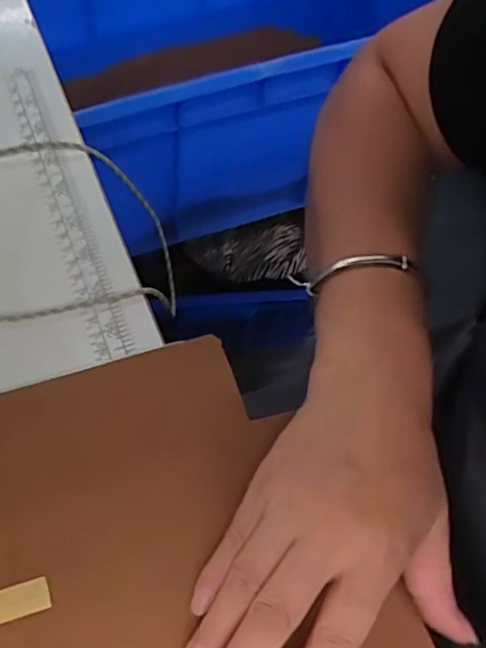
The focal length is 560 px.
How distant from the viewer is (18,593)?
0.232 metres

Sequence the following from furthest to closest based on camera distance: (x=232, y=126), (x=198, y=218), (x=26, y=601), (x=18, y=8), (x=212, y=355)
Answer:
(x=198, y=218)
(x=232, y=126)
(x=18, y=8)
(x=212, y=355)
(x=26, y=601)

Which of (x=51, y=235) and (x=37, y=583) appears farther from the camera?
(x=51, y=235)

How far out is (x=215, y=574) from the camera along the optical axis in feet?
0.789

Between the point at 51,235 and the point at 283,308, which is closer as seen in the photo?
the point at 51,235

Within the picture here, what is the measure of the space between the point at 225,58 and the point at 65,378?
2.152 ft

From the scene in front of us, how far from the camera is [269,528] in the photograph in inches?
9.17

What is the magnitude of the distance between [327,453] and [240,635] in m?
0.087

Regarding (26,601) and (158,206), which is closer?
(26,601)

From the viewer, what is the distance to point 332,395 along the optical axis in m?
0.264

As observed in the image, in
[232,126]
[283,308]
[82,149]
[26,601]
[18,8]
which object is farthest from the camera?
[283,308]

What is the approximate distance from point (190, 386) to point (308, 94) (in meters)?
0.362

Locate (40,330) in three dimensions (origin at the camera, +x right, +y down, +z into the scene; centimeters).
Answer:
(-11.2, 0.4, 30.2)

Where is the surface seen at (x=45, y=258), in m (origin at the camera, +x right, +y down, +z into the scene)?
(-0.116, -0.037, 0.327)

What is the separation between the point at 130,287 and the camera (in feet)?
1.063

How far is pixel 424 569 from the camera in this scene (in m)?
0.253

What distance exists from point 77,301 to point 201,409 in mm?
96

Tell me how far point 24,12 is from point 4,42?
2.5 centimetres

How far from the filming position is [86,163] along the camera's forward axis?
0.359 meters

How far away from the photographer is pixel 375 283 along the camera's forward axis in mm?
298

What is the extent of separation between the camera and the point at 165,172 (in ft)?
1.852

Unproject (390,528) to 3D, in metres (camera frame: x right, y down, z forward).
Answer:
(0.061, 0.085, 0.226)

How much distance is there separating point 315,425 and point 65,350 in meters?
0.141
